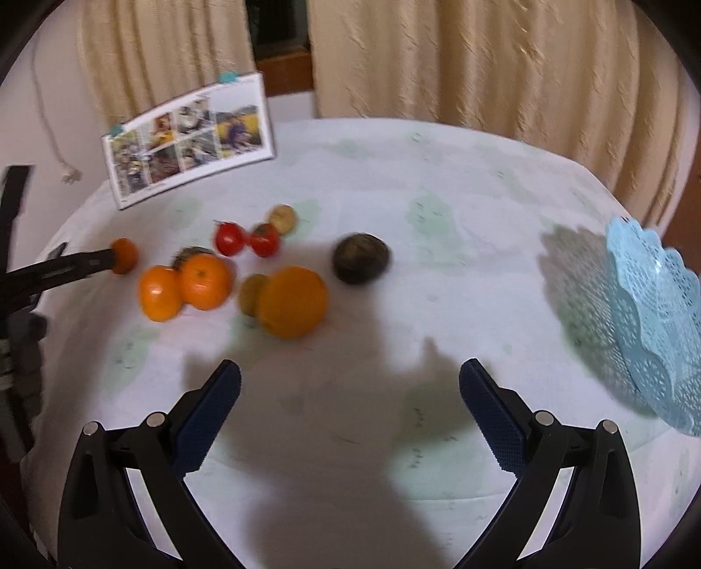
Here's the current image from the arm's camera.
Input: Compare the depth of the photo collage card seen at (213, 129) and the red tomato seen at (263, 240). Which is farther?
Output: The photo collage card.
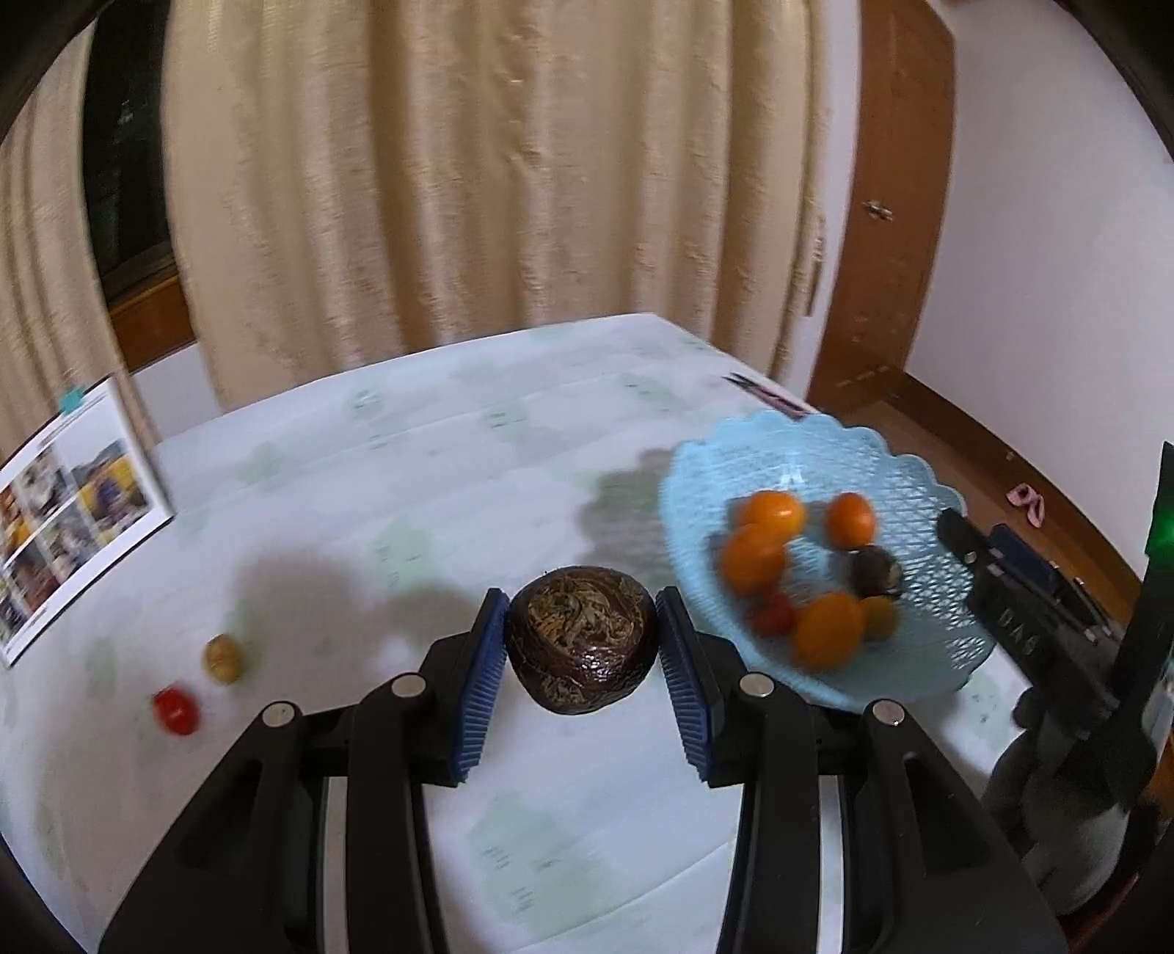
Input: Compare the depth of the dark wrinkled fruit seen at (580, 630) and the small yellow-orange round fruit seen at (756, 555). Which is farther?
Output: The small yellow-orange round fruit.
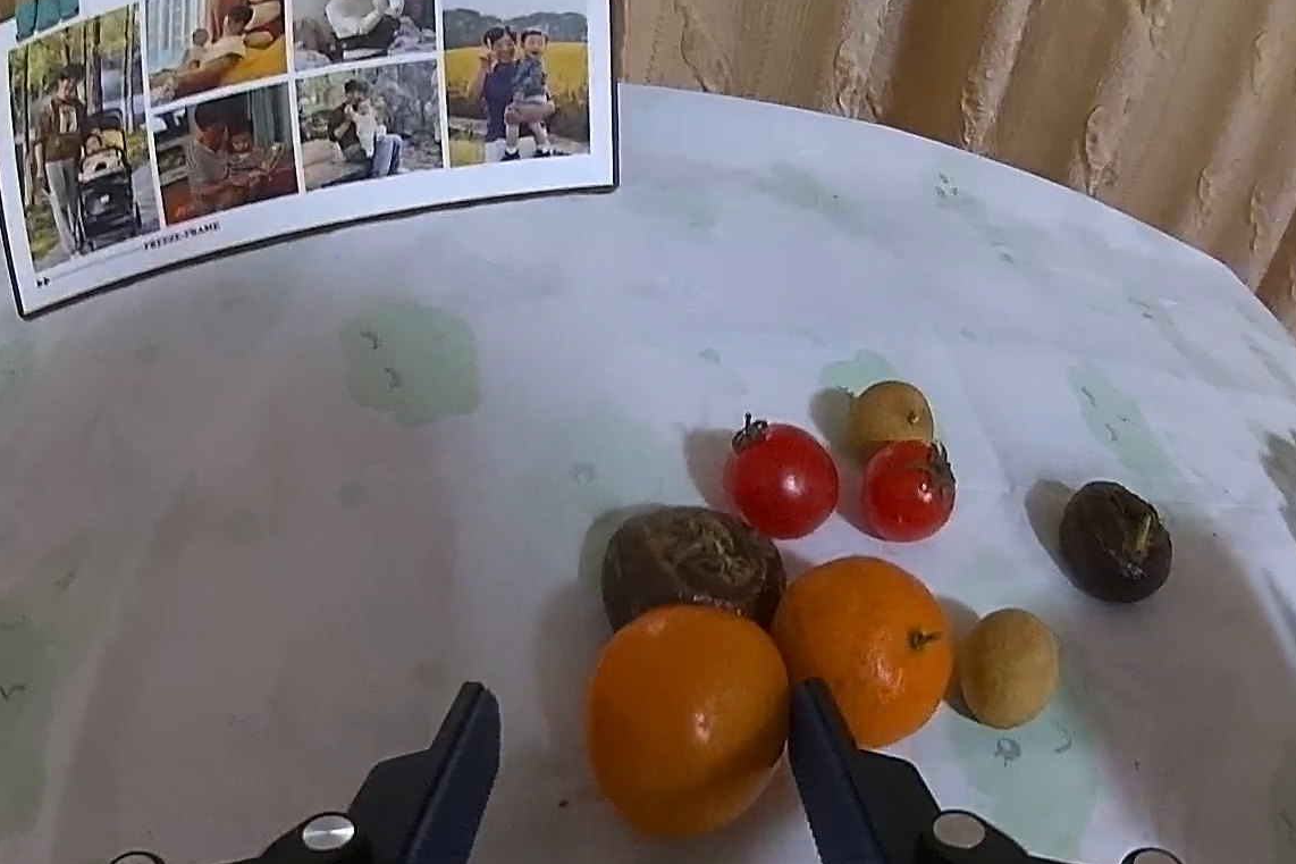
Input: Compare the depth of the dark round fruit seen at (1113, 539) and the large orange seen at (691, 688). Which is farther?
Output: The dark round fruit.
